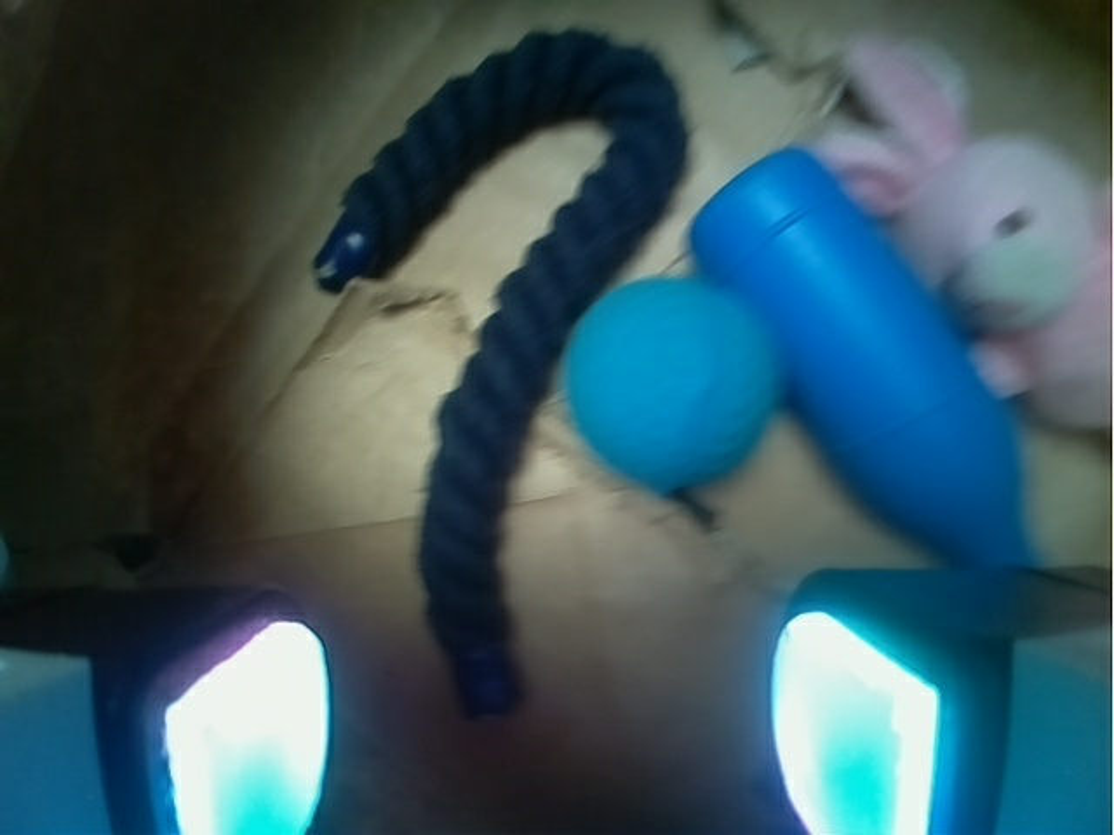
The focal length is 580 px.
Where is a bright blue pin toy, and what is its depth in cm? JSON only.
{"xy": [888, 400], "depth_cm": 10.3}
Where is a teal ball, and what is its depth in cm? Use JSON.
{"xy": [671, 385], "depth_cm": 10.0}
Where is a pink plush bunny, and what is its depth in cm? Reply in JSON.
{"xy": [1010, 261], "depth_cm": 9.9}
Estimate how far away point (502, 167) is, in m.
0.14
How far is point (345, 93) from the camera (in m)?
0.14
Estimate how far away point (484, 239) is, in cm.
13.9
